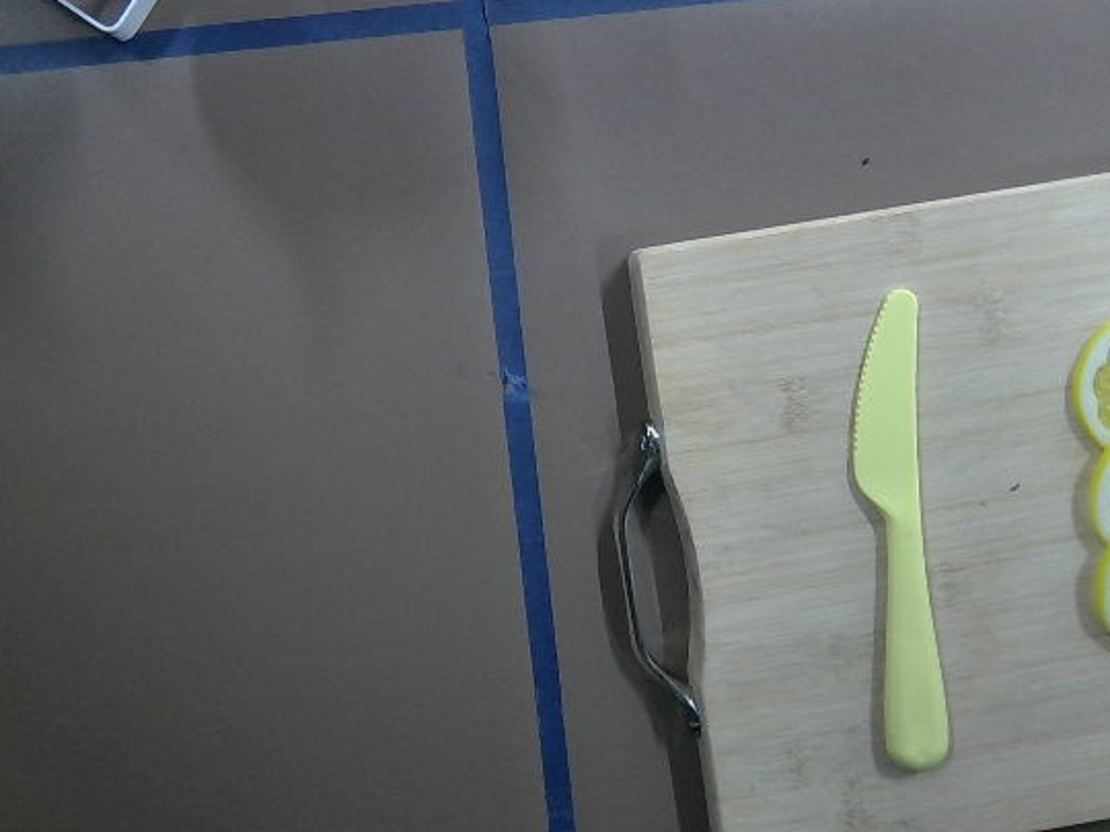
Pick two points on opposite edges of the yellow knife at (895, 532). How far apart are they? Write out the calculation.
Physical size ≈ 16.9 cm
Endpoints: (880, 310), (913, 769)
Size in the image = √((913 − 880)² + (769 − 310)²) = 460 px
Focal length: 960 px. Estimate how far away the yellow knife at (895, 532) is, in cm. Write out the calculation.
Distance = focal length × physical size ÷ size in the image = 960 × 16.9 ÷ 460 = 35.3 cm
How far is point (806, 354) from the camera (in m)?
0.341
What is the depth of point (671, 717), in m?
0.360
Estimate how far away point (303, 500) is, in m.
0.349
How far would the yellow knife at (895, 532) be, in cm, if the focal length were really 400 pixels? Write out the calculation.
Distance = focal length × physical size ÷ size in the image = 400 × 16.9 ÷ 460 = 14.7 cm
